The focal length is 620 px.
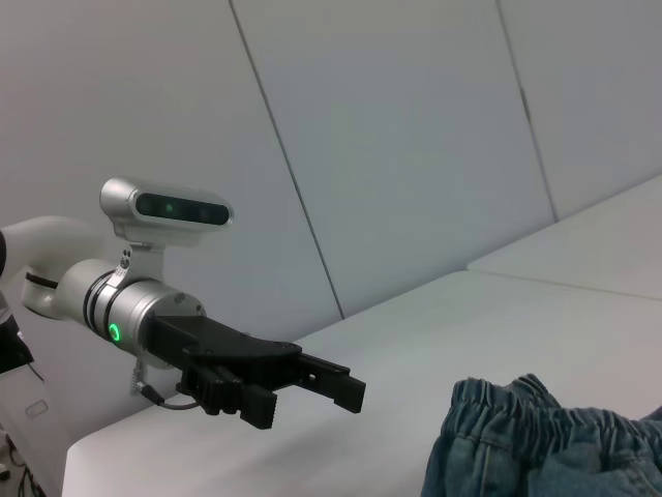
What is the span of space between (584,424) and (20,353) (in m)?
1.80

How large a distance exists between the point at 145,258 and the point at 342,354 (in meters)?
0.33

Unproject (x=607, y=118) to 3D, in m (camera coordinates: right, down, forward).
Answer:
(0.438, -0.213, 1.025)

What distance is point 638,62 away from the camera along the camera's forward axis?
3.385 ft

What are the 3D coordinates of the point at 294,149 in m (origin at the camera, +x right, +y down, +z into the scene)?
(-0.059, -0.138, 0.860)

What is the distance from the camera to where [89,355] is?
2.580 ft

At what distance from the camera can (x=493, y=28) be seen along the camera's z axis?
37.05 inches

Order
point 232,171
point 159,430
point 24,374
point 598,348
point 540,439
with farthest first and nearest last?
point 24,374 → point 232,171 → point 159,430 → point 598,348 → point 540,439

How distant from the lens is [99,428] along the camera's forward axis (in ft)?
2.62

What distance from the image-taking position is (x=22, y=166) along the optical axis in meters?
0.75

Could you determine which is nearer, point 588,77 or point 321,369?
point 321,369

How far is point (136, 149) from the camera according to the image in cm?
78.9

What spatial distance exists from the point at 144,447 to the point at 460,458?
0.44 metres

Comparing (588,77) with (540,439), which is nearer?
(540,439)

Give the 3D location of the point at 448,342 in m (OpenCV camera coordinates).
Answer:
(0.120, 0.100, 0.677)

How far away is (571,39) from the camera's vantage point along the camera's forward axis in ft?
3.24

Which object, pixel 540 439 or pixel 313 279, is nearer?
pixel 540 439

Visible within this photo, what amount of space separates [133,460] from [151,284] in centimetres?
27.4

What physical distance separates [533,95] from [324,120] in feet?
1.12

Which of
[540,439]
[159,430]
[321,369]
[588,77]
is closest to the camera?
[540,439]

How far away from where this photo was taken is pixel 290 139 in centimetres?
85.7

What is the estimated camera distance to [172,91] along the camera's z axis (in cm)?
79.8

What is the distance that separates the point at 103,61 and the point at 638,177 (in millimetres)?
845
